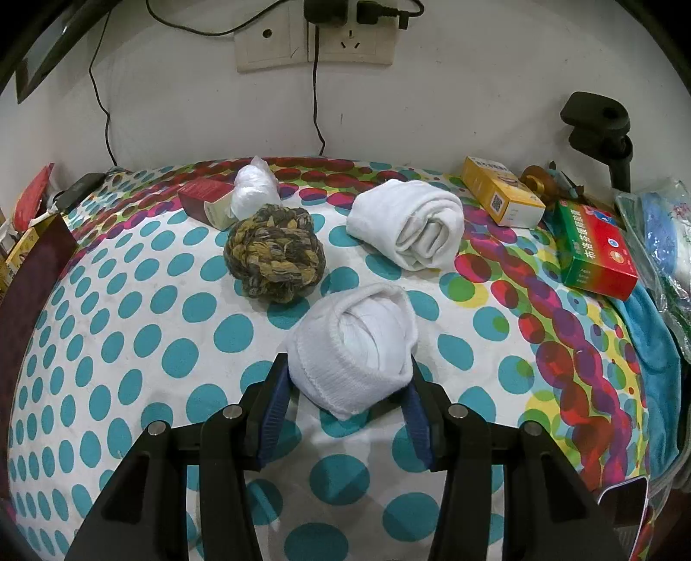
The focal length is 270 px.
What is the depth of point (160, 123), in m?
0.255
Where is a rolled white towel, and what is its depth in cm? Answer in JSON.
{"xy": [408, 224], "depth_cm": 14.0}
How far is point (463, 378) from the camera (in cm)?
12.1
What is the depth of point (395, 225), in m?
0.141
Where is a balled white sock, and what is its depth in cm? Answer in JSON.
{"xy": [351, 350], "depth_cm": 8.6}
